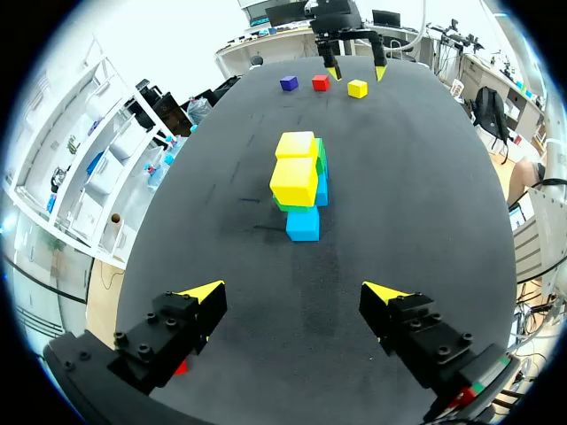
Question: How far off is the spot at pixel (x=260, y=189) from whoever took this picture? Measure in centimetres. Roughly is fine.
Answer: That's 26 centimetres.

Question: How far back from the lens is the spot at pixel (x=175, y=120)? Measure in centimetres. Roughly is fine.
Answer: Somewhere near 146 centimetres.

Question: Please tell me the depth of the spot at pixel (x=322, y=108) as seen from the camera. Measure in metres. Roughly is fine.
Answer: It's 0.32 metres away.

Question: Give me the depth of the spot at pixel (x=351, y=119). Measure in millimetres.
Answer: Close to 285 millimetres.

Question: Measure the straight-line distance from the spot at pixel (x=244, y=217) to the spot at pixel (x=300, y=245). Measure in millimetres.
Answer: Best guess: 86 millimetres.

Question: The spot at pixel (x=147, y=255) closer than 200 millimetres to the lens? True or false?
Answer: false

